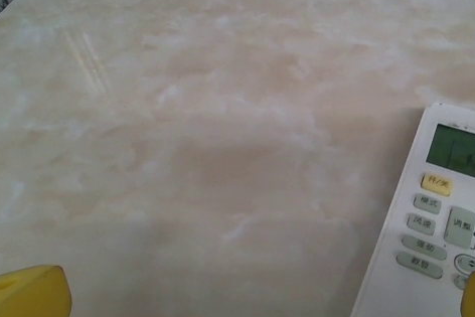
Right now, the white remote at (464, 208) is 10.4 cm from the gripper tips.
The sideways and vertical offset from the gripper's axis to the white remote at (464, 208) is 8.0 cm to the right and 2.1 cm down.
